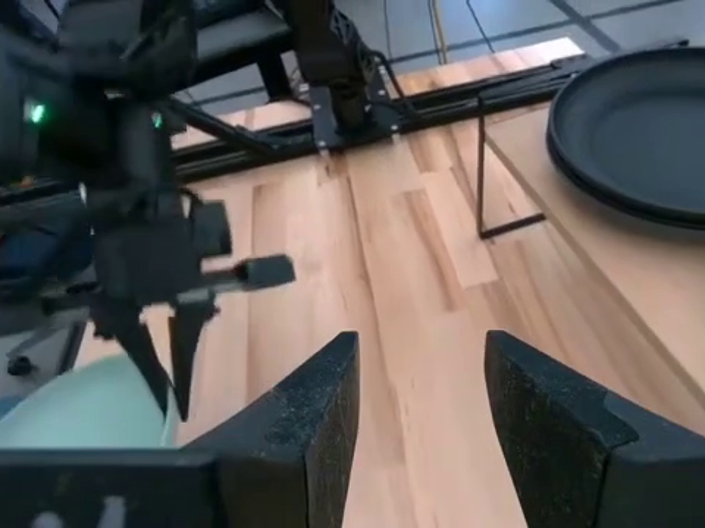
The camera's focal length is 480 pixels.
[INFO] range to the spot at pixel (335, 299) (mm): 518
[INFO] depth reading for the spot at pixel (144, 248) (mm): 285
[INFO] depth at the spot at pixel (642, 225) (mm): 315
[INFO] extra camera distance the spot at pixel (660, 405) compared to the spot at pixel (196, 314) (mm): 69
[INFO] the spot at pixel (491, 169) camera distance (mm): 614
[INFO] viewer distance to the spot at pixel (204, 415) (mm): 455
